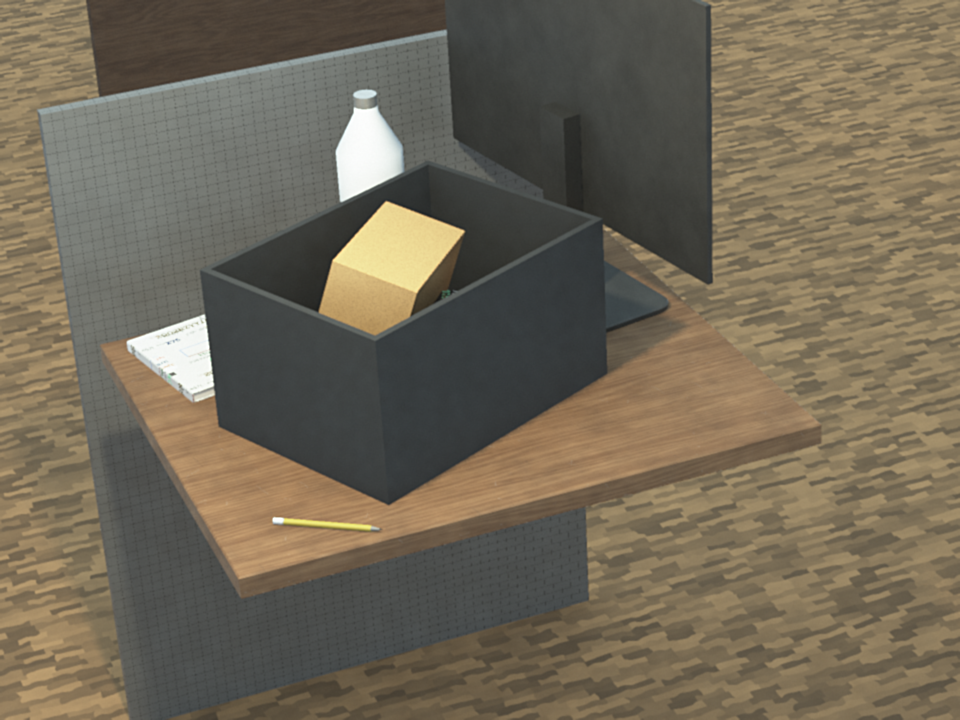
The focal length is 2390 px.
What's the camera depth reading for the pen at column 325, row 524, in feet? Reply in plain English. The pen at column 325, row 524 is at a depth of 9.1 ft.
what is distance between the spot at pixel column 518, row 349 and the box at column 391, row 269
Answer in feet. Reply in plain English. The real-world distance between the spot at pixel column 518, row 349 and the box at column 391, row 269 is approximately 0.6 ft.
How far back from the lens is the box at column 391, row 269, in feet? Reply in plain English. In camera coordinates, the box at column 391, row 269 has a depth of 9.3 ft.
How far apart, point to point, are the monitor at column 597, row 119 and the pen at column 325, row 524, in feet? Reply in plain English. The distance of the monitor at column 597, row 119 from the pen at column 325, row 524 is about 2.2 ft.
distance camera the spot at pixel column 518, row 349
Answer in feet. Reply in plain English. In camera coordinates, the spot at pixel column 518, row 349 has a depth of 9.6 ft.
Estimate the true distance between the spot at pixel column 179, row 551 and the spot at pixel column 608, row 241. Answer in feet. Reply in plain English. The segment joining the spot at pixel column 179, row 551 and the spot at pixel column 608, row 241 has a length of 2.6 ft.
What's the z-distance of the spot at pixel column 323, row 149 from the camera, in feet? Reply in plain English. In camera coordinates, the spot at pixel column 323, row 149 has a depth of 11.0 ft.
